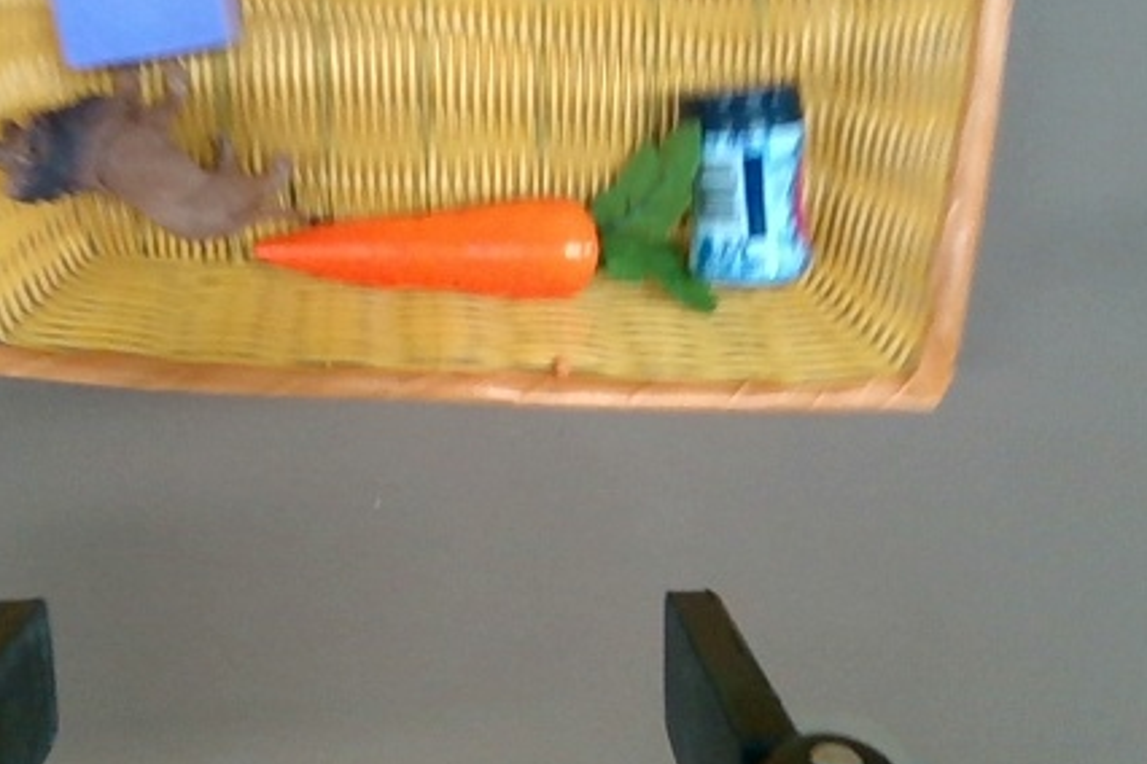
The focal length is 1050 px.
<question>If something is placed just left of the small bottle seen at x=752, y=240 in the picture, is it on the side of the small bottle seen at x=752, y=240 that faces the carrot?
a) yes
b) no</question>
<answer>a</answer>
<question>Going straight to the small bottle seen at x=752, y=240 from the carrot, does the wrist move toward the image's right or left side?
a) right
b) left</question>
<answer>a</answer>
